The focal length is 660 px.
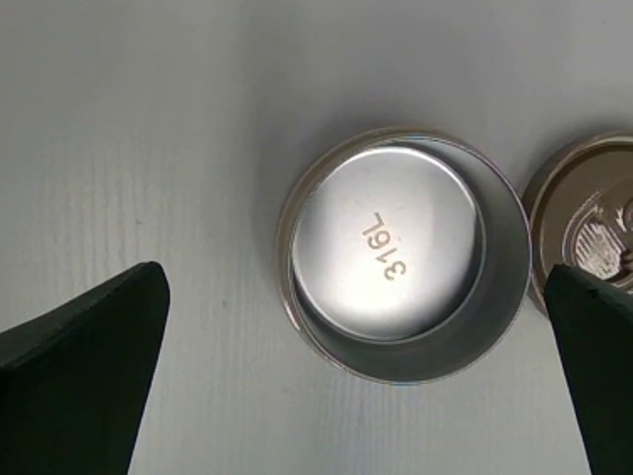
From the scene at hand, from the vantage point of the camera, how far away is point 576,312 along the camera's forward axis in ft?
0.425

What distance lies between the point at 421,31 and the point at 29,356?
0.270m

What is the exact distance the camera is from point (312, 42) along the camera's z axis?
31.6cm

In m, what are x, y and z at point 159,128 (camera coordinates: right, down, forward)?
(-0.074, -0.052, 0.315)

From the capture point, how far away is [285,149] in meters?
0.321

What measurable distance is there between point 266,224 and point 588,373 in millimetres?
219

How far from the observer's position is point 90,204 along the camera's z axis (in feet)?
1.038

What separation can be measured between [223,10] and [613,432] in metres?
0.262

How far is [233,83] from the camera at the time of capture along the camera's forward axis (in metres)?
0.315

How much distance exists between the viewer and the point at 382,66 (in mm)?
321

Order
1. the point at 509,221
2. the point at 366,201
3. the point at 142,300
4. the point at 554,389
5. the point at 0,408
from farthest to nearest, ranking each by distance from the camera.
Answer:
1. the point at 554,389
2. the point at 366,201
3. the point at 509,221
4. the point at 142,300
5. the point at 0,408

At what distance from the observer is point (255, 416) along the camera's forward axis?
33.8cm

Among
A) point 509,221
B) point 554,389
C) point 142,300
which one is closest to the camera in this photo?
point 142,300

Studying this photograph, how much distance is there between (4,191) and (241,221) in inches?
4.28

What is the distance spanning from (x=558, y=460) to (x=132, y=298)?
12.04 inches

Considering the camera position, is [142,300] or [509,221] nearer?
[142,300]

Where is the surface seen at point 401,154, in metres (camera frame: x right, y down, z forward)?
(0.042, -0.041, 0.322)

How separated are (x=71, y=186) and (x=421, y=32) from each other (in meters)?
0.184

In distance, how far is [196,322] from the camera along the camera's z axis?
12.94 inches

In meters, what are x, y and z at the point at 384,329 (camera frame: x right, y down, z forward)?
(0.035, 0.046, 0.332)

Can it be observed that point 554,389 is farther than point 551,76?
Yes

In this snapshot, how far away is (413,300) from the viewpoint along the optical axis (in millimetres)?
331

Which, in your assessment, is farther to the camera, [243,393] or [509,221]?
[243,393]
